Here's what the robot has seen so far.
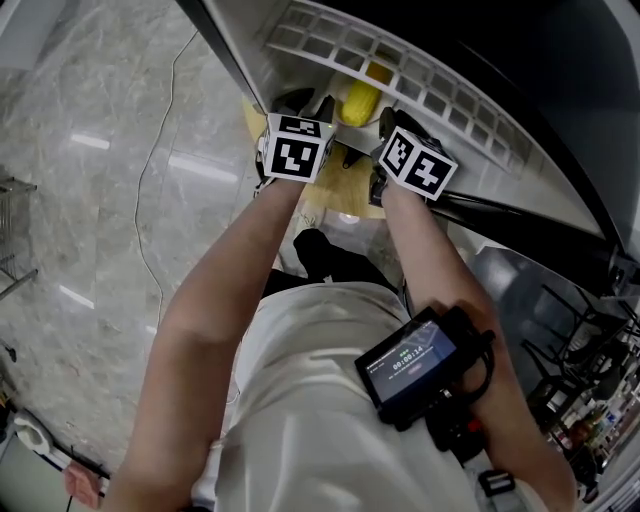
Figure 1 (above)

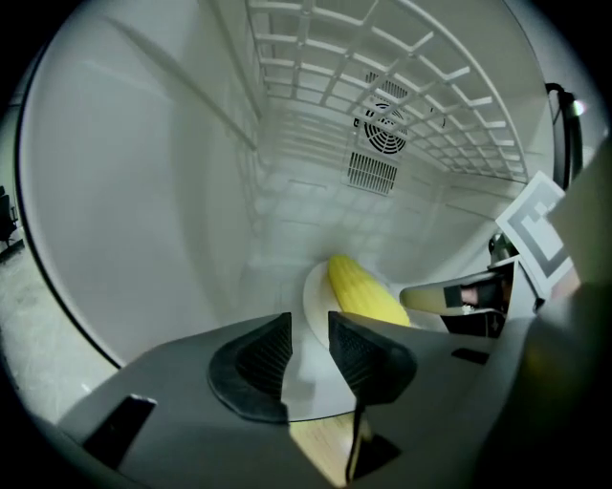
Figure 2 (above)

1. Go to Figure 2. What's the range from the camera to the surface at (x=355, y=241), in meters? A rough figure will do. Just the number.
0.25
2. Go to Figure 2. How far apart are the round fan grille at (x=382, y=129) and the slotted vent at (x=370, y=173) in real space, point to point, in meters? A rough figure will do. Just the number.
0.07
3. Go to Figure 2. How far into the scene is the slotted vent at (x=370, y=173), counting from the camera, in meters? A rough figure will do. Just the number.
0.21
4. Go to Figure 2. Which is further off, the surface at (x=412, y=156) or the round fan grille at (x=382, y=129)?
surface at (x=412, y=156)
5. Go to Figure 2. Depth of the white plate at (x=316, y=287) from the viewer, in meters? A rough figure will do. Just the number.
0.20
